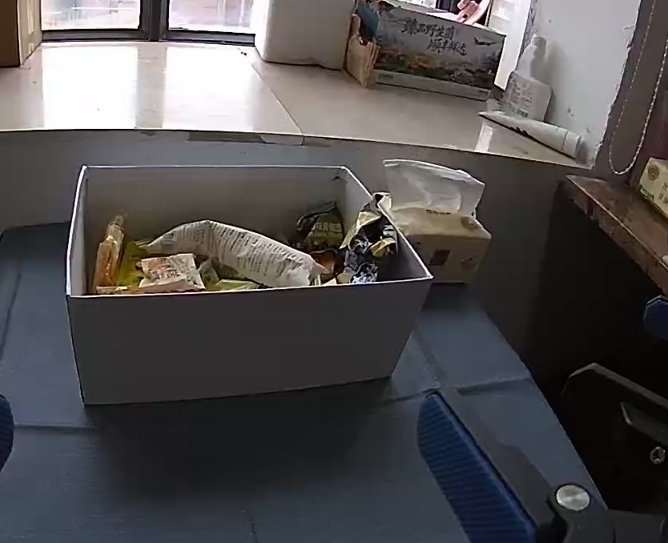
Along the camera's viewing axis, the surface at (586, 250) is 0.91 m out.
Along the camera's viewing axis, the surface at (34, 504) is 0.27 m out.
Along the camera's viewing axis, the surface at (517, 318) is 0.96 m out.
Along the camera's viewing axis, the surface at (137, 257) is 0.45 m out.
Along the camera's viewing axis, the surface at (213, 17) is 0.97 m out.
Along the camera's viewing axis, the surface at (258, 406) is 0.41 m out.
